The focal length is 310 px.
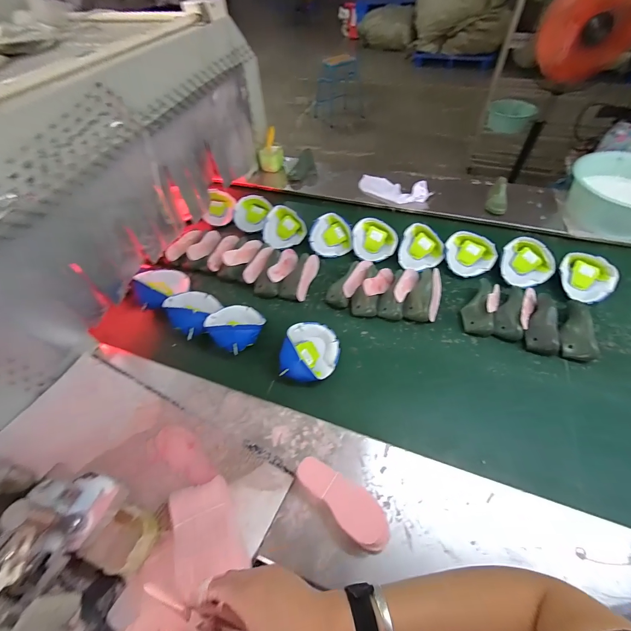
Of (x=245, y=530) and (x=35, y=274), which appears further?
(x=35, y=274)

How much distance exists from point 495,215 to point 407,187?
32.9 centimetres

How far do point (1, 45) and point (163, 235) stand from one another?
0.521m

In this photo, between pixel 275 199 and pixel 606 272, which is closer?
pixel 606 272

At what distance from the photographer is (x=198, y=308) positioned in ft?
2.775

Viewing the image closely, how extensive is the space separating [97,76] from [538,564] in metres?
1.182

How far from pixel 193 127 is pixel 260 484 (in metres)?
0.944

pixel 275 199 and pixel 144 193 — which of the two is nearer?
pixel 144 193

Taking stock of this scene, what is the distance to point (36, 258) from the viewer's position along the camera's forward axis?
1.993ft

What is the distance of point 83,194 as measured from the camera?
0.655 m

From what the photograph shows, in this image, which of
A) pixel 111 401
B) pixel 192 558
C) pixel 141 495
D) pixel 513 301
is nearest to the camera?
pixel 192 558

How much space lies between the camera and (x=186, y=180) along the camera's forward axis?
92.2 cm

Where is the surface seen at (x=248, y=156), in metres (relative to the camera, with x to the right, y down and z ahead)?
(-0.262, -0.620, 1.208)

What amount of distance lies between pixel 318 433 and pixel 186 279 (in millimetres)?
609

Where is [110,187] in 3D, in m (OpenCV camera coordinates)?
(-0.472, -0.296, 0.713)

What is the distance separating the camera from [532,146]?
2081 mm

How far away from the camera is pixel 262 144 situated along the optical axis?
1261 mm

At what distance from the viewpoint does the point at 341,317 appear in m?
0.825

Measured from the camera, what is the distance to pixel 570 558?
0.487 meters

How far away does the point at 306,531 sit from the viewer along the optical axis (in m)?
0.514

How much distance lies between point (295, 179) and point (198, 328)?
726mm

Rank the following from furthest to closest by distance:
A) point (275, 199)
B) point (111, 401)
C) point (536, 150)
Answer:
point (536, 150), point (275, 199), point (111, 401)

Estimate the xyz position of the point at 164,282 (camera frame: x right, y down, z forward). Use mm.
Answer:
(-443, -95, 905)
